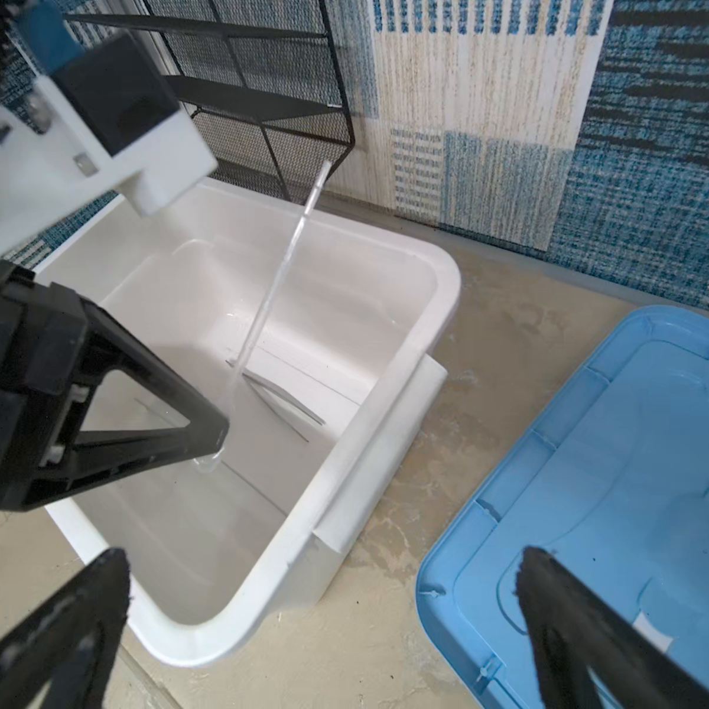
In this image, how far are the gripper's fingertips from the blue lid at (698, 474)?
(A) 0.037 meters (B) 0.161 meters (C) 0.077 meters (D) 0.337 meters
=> D
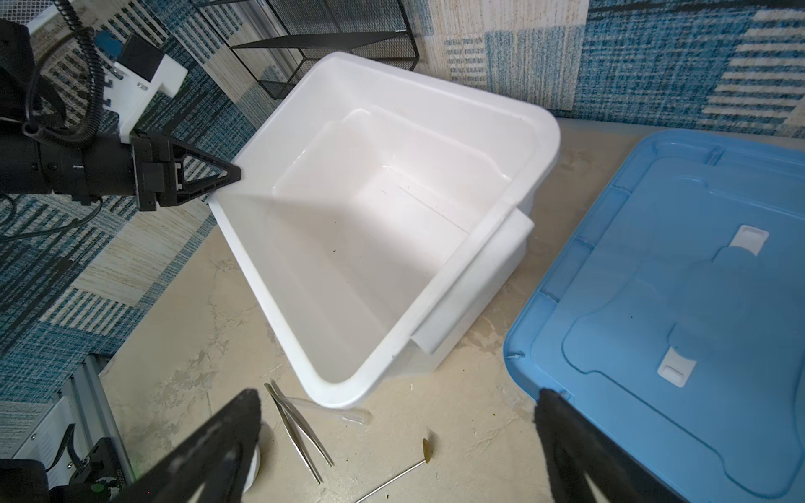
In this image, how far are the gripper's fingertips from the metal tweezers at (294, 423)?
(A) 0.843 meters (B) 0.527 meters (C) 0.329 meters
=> C
